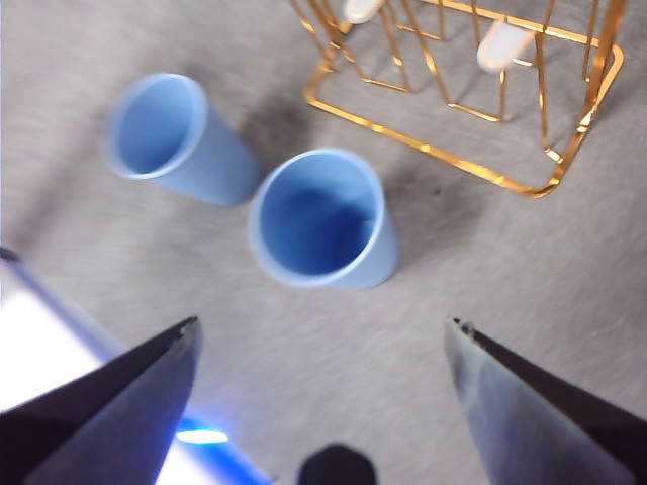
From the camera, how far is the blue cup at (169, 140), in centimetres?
38.4 cm

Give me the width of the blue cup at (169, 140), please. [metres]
0.077 m

